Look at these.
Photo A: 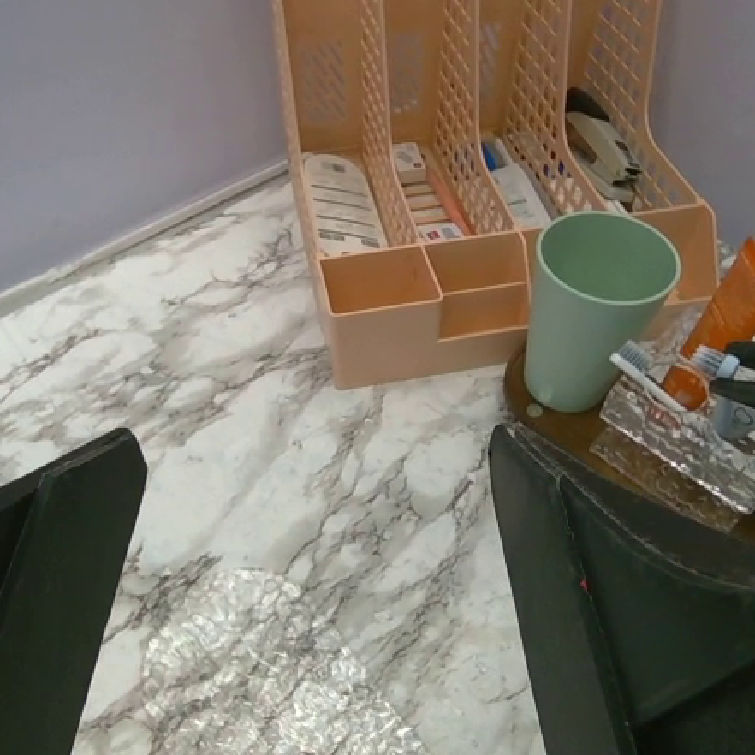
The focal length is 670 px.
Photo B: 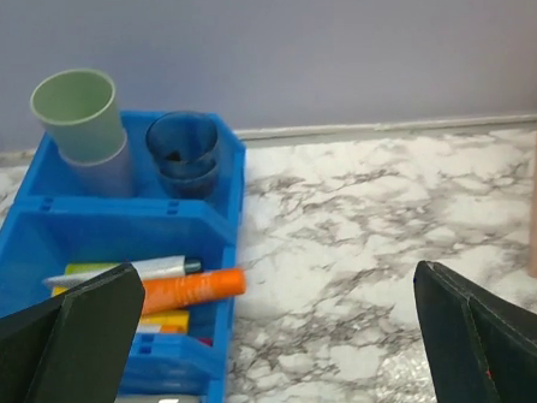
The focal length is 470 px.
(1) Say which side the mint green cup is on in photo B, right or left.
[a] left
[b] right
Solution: a
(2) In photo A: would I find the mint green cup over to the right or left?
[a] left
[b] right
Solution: b
